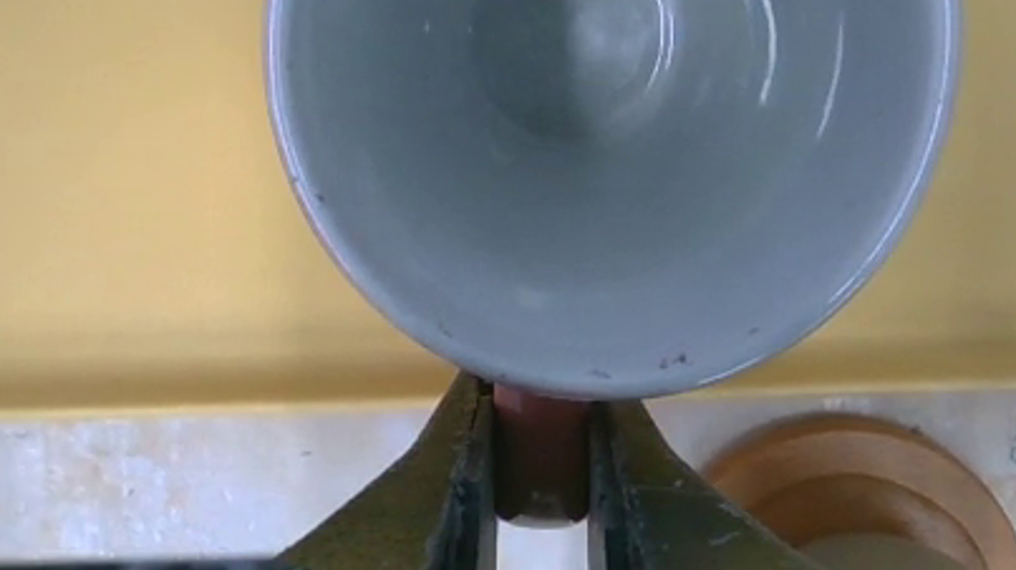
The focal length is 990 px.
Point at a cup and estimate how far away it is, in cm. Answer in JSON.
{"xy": [616, 29], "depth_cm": 13.1}
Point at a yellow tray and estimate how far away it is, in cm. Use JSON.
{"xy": [6, 192], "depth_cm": 19.7}
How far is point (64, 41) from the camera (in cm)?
19.6
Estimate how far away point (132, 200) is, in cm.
19.9
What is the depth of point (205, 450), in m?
0.21
